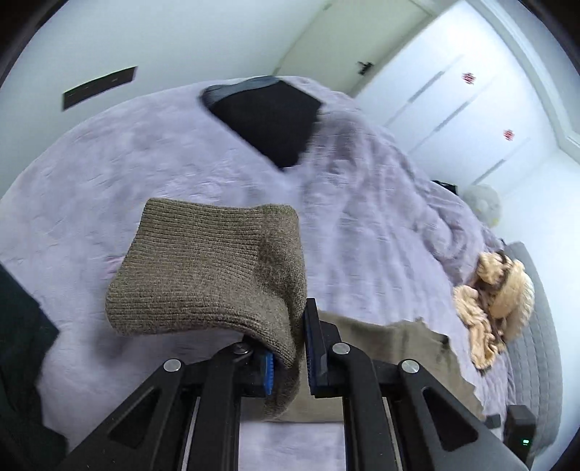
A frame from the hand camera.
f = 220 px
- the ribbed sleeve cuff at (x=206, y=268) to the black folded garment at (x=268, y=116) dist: 0.34 m.
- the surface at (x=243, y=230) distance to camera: 0.12 m.
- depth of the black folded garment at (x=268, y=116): 0.34 m.
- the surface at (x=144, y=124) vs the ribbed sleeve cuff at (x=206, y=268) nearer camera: The ribbed sleeve cuff at (x=206, y=268).
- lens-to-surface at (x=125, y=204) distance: 0.17 m.
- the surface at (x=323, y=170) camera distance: 0.38 m.
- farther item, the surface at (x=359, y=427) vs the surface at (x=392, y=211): The surface at (x=392, y=211).
